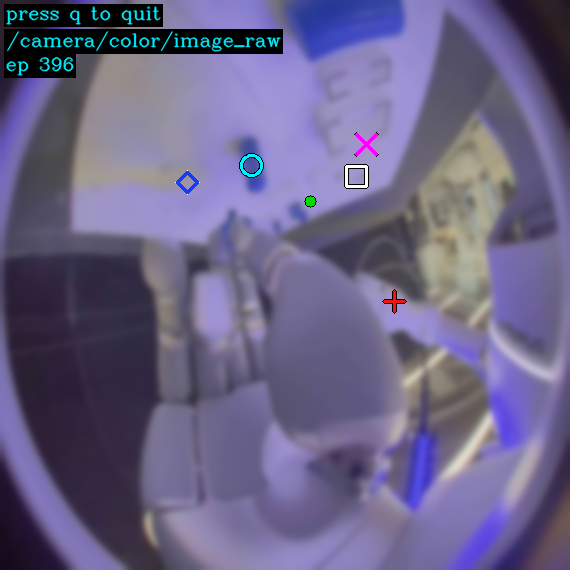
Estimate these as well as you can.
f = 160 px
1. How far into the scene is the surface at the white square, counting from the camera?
22.4 cm
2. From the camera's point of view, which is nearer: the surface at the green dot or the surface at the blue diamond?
the surface at the blue diamond
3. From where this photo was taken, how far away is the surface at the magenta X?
15.7 cm
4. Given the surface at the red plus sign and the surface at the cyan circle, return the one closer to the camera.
the surface at the cyan circle
